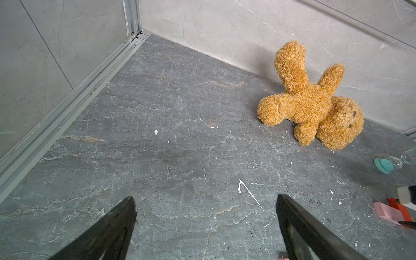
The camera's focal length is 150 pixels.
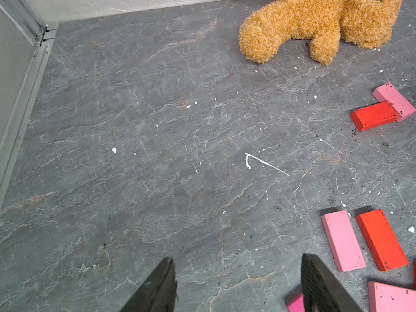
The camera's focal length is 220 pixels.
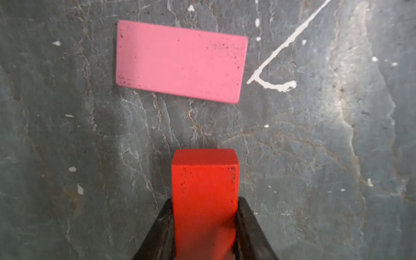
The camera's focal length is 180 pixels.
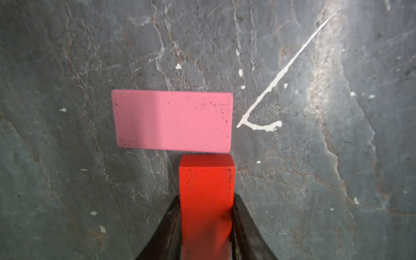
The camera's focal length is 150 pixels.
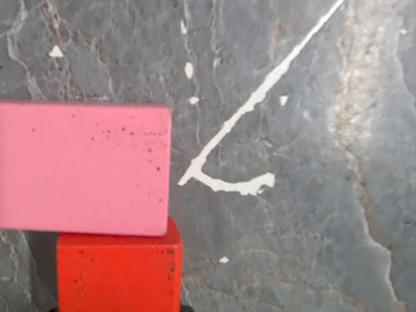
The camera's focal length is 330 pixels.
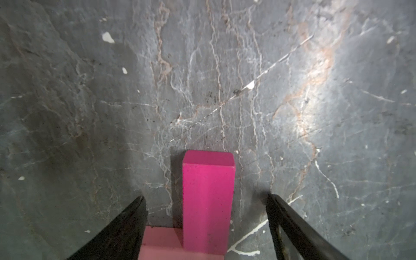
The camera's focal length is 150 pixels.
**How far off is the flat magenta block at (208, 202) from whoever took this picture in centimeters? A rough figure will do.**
8 centimetres

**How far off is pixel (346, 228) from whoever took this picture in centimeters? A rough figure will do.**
10 centimetres

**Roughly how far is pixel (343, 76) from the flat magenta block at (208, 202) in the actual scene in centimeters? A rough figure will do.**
10 centimetres

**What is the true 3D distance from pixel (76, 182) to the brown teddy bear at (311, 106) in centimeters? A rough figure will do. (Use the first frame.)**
52 centimetres

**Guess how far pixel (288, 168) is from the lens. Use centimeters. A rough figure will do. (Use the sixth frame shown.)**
9 centimetres

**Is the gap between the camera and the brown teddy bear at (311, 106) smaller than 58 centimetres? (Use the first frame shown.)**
yep

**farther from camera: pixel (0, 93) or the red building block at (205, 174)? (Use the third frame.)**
pixel (0, 93)

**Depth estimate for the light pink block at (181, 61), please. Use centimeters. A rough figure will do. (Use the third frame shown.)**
8 centimetres

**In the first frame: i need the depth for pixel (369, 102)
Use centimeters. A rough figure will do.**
55 centimetres

